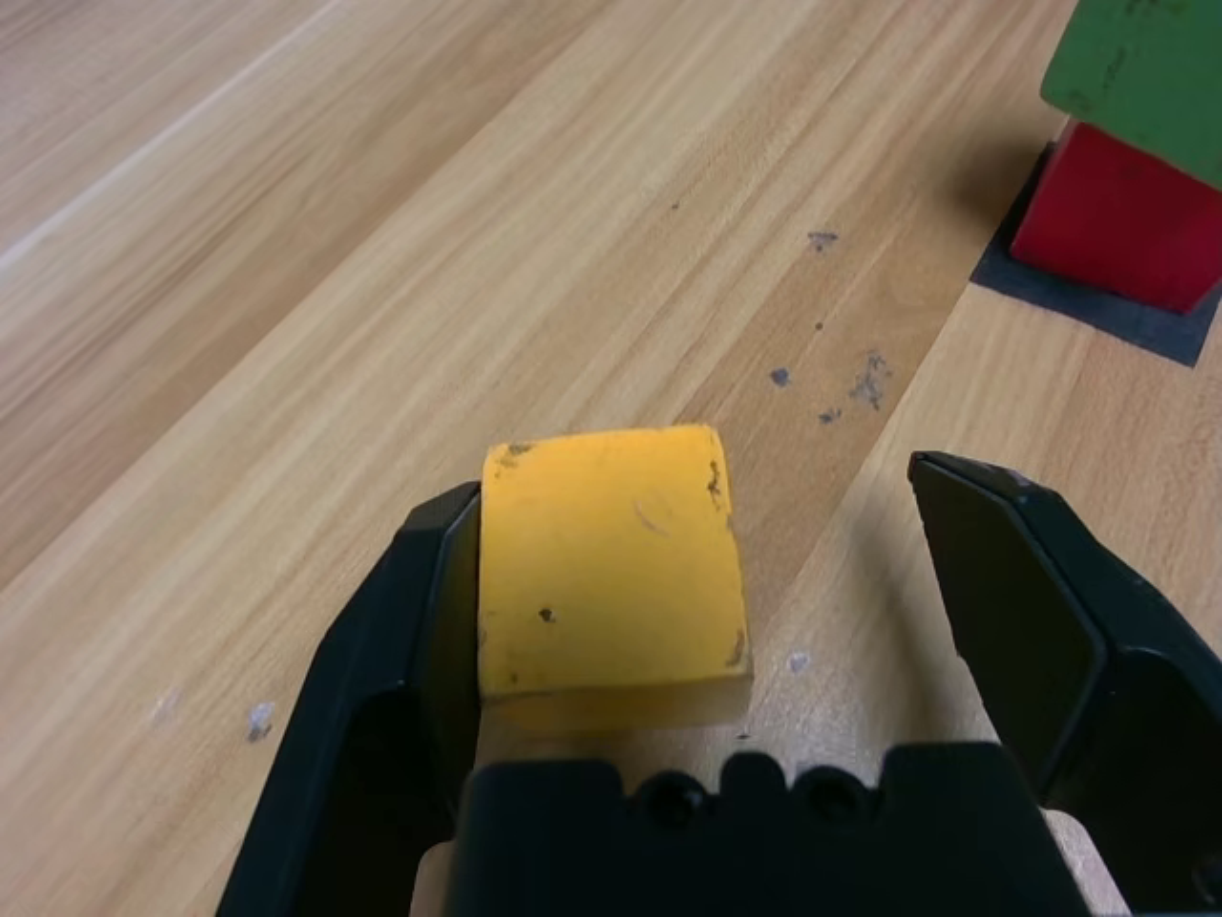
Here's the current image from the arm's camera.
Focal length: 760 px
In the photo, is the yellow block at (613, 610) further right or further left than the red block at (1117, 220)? Left.
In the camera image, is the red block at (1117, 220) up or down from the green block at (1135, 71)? Down.
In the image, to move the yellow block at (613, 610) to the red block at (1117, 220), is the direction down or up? Up.
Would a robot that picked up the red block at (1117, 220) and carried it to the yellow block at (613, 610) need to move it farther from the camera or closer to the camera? Closer.
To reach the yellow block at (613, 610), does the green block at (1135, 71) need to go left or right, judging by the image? Left.
